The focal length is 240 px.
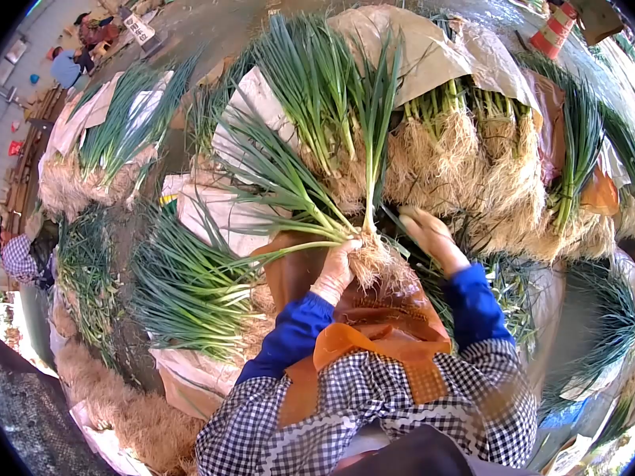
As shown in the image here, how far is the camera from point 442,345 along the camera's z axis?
33.2cm

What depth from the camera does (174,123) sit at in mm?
1127

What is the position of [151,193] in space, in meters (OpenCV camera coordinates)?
(-0.935, -0.250, 1.120)

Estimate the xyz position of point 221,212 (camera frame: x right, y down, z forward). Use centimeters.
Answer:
(-39.5, -10.6, 94.8)

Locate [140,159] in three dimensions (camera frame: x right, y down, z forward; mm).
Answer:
(-1080, -480, 1138)

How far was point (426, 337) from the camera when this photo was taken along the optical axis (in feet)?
1.448

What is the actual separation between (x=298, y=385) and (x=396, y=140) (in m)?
0.523

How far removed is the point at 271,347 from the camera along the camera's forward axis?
0.420 m

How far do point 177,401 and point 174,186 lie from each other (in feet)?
3.849

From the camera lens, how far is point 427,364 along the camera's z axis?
26.3 centimetres

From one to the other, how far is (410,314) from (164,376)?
4.233ft

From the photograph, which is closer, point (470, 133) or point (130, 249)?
point (470, 133)

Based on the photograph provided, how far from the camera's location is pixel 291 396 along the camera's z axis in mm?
254

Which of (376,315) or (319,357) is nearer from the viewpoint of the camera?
(319,357)

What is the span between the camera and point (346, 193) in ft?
1.925

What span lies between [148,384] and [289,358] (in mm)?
1379

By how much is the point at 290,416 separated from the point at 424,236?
391 mm

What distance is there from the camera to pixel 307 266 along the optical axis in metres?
0.569

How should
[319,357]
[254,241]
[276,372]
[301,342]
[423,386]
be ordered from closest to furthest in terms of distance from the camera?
[423,386] < [319,357] < [276,372] < [301,342] < [254,241]

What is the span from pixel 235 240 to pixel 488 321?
0.917m

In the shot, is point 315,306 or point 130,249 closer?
point 315,306

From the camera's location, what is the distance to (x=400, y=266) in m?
0.565

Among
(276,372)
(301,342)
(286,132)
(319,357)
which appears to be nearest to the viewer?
(319,357)
